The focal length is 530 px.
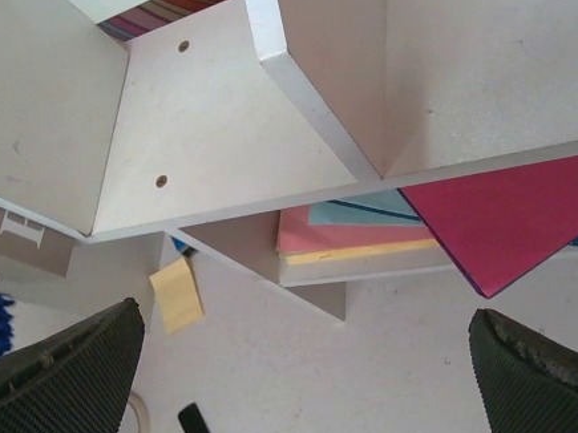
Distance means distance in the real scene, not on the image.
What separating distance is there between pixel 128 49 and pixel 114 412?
0.984 feet

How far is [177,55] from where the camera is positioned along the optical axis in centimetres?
34.4

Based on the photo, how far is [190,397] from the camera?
1.771 feet

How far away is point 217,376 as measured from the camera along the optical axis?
534mm

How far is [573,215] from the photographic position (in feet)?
0.970

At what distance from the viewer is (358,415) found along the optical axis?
1.465ft

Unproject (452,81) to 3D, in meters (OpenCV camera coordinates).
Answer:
(0.072, -0.059, 0.233)

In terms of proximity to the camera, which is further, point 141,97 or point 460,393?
point 460,393

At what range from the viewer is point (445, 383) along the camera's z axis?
1.381ft

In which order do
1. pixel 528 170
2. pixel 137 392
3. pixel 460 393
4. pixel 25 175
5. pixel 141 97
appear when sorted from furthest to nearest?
pixel 137 392 > pixel 460 393 > pixel 141 97 > pixel 528 170 > pixel 25 175

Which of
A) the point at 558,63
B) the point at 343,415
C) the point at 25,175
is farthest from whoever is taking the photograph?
the point at 343,415

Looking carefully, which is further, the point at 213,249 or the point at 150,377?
the point at 150,377

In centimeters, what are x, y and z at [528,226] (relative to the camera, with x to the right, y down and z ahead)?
(14.2, 0.6, 30.5)

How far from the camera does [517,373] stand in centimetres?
11.3

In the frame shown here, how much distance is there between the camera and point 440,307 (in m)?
0.449

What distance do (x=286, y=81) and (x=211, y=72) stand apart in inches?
6.19

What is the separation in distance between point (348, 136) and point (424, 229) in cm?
16.3

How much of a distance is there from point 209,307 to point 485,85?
41.9 centimetres

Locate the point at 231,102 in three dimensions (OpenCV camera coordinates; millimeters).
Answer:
(-32, -63, 301)

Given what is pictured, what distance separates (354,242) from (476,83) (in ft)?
0.534

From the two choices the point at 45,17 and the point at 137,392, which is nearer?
the point at 45,17

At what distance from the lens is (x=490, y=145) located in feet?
0.699
